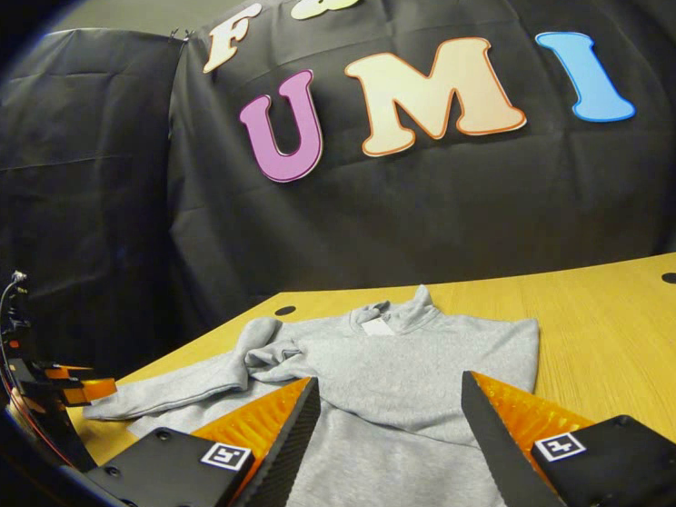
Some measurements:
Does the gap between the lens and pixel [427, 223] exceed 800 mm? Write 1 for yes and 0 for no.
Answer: 0
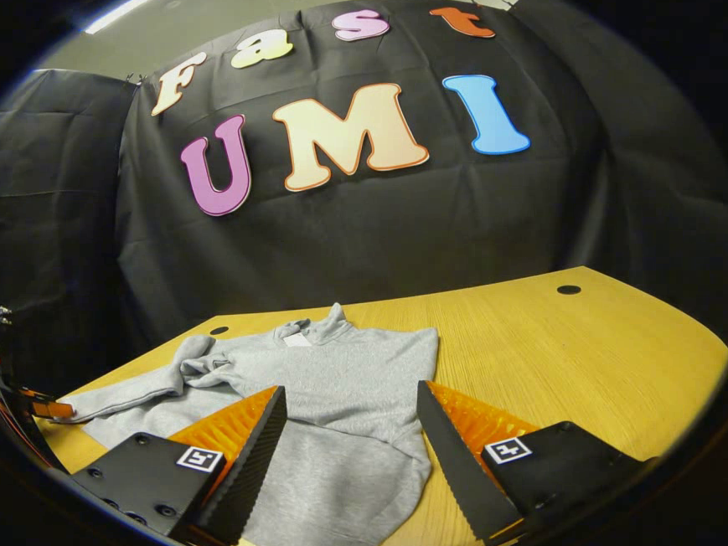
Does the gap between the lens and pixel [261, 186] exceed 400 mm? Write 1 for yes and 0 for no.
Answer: 1
